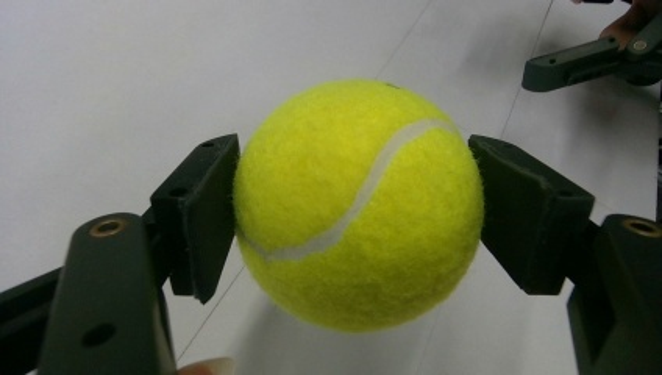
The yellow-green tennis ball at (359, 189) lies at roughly 3 inches from the camera.
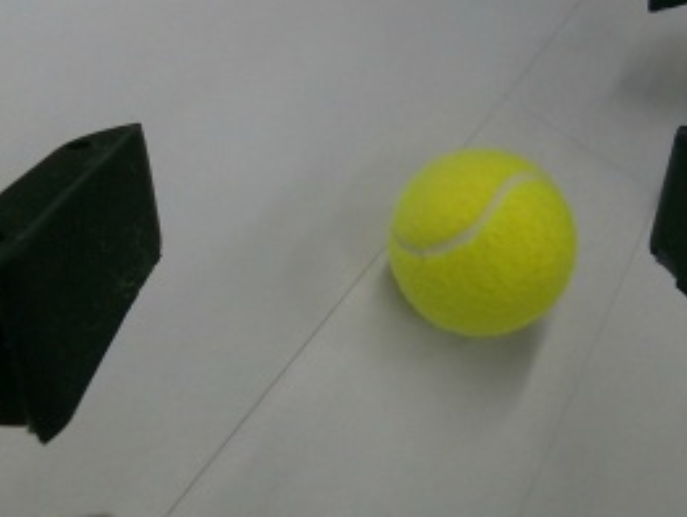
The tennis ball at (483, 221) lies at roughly 7 inches from the camera.
